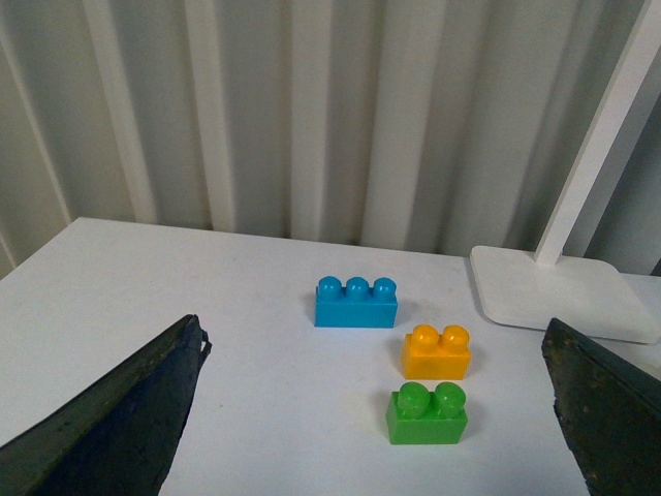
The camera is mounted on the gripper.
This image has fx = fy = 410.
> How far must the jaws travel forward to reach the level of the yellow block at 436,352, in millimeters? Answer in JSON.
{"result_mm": 238}
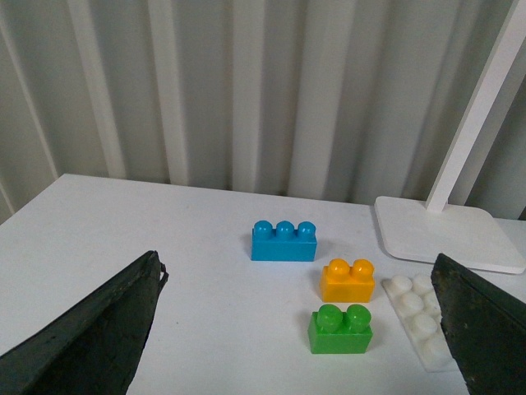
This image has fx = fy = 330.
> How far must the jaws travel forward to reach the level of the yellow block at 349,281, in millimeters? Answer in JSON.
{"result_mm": 238}
